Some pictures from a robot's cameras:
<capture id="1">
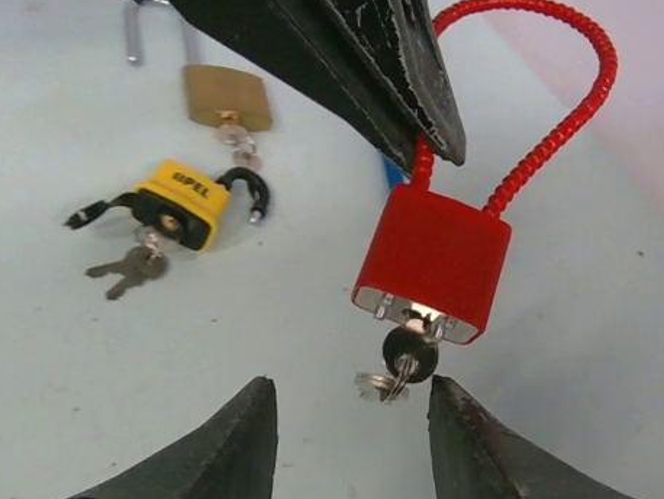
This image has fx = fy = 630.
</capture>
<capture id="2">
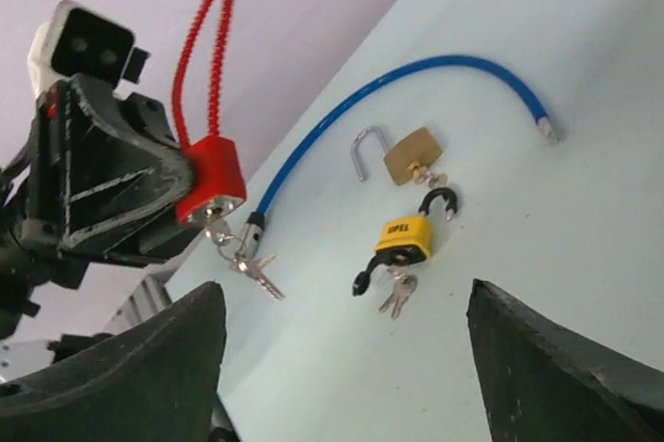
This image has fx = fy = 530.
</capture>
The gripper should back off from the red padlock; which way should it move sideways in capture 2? right
